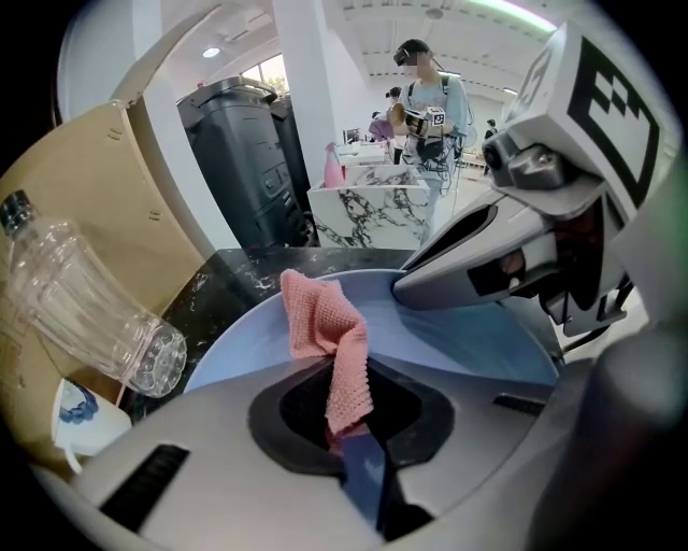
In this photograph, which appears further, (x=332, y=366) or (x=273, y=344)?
(x=273, y=344)

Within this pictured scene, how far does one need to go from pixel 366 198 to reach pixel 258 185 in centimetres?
46.2

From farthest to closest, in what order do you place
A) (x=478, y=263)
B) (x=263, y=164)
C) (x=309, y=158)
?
(x=309, y=158) → (x=263, y=164) → (x=478, y=263)

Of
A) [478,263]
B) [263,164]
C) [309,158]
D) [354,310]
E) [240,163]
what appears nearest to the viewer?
[478,263]

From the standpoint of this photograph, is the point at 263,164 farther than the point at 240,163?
Yes

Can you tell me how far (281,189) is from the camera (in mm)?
748

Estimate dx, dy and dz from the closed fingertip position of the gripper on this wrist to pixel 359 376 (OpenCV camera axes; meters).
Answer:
(-0.001, -0.001, -0.032)

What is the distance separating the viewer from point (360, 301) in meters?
0.13

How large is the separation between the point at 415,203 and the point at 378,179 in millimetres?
421

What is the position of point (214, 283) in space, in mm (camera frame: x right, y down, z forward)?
(-188, 10, 198)

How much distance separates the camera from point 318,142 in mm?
808

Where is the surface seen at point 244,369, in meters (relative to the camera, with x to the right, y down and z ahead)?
(-0.078, 0.072, 0.104)

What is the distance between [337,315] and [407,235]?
23.69 inches

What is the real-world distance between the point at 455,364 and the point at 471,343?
0.064 ft

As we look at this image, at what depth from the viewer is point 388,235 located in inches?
25.12

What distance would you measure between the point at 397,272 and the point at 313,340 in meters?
0.08

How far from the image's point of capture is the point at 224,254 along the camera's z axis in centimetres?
24.8

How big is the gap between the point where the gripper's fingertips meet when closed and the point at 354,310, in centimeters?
3.0

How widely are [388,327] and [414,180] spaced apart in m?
0.69

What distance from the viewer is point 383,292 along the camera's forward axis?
0.13m

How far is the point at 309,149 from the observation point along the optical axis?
2.763 ft

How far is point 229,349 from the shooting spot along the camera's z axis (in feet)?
0.33

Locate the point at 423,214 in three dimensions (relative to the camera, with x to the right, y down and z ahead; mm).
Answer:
(285, -228, 544)

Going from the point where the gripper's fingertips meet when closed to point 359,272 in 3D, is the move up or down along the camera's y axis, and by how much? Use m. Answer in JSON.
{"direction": "up", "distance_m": 0.057}

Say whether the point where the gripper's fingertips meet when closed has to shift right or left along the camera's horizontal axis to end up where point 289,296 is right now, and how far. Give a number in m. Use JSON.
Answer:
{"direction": "left", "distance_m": 0.048}

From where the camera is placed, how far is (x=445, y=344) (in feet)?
0.35
